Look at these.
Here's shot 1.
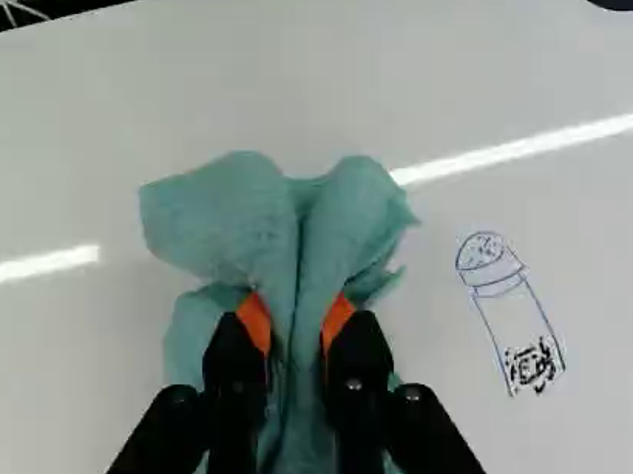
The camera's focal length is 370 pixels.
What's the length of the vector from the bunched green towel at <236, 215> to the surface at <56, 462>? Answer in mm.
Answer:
I get 208 millimetres.
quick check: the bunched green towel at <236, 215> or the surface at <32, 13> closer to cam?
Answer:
That's the bunched green towel at <236, 215>.
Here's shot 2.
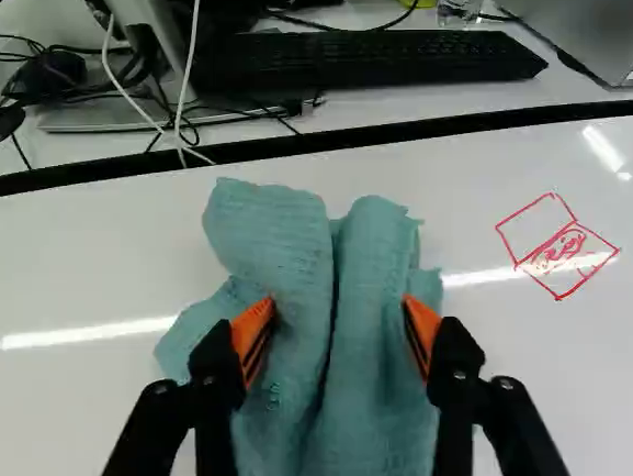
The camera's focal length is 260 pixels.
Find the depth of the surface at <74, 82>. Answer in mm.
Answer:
About 344 millimetres.
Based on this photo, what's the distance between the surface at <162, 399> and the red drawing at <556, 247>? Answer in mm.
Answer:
Straight line: 301 millimetres.
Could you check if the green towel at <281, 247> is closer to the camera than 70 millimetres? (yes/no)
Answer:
No.
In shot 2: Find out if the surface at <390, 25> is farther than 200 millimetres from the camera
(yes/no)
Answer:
Yes.
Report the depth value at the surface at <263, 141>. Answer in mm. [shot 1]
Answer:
301 millimetres, roughly.
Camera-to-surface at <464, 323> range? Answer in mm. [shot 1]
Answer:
Looks like 268 millimetres.
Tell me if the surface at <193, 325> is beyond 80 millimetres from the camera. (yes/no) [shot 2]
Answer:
Yes.
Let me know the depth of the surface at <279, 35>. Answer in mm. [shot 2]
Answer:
About 377 millimetres.
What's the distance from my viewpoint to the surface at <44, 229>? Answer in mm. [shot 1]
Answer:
It's about 267 millimetres away.
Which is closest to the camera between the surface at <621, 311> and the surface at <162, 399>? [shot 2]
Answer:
The nearer one is the surface at <162, 399>.
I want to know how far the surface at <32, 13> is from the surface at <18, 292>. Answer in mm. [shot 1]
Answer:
It's about 270 millimetres.
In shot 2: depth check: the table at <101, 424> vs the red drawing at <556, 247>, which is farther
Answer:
The red drawing sits farther back.
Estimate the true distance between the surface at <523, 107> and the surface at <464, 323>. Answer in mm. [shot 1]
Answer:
195 millimetres
